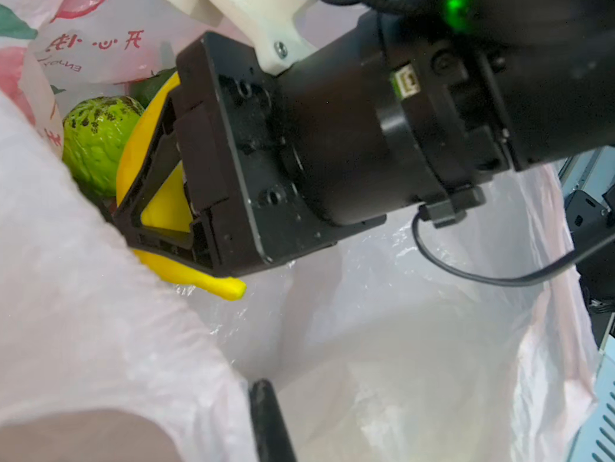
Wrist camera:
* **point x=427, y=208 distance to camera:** 127mm.
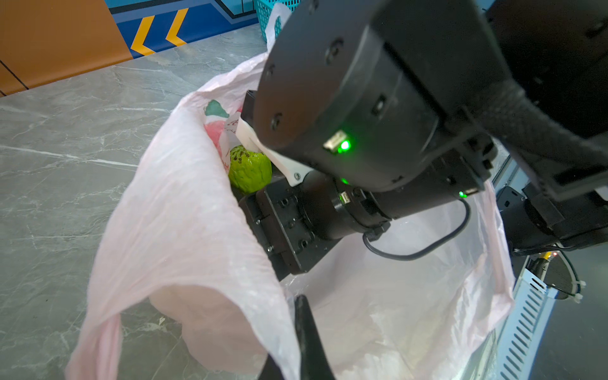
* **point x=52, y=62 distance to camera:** 437mm.
